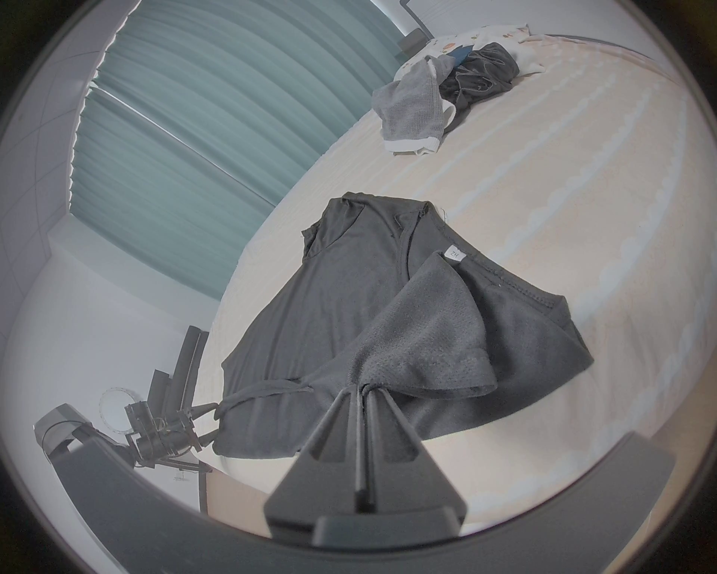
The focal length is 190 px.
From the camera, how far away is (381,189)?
0.317 meters

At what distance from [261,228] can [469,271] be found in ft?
4.392

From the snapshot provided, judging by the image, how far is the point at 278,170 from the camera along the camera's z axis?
1.347m

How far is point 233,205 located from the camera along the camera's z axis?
4.732 feet

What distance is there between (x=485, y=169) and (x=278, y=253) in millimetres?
564

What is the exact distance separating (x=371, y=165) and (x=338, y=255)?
26.4cm

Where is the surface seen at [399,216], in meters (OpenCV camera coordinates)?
(0.053, -0.092, 0.238)

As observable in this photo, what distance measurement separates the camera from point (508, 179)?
155mm

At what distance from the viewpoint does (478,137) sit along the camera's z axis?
0.684 ft

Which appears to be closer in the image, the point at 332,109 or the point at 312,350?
the point at 312,350

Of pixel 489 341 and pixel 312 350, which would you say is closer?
pixel 489 341

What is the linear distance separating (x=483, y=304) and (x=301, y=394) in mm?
228

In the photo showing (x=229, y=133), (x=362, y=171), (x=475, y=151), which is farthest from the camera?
(x=229, y=133)

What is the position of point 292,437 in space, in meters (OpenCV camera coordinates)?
(-0.081, 0.183, 0.193)

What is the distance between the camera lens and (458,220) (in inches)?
7.16

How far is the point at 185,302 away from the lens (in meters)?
1.824

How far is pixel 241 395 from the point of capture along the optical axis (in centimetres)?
31.0

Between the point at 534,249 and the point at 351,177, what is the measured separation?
444 millimetres

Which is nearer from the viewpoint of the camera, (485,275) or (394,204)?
(485,275)

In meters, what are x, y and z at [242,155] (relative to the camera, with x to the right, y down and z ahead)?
(-0.903, -1.025, 1.183)

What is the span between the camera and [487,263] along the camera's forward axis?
0.142m

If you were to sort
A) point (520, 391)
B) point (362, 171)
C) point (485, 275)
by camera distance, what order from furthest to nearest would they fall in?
point (362, 171) > point (485, 275) > point (520, 391)

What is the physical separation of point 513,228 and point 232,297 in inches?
41.79
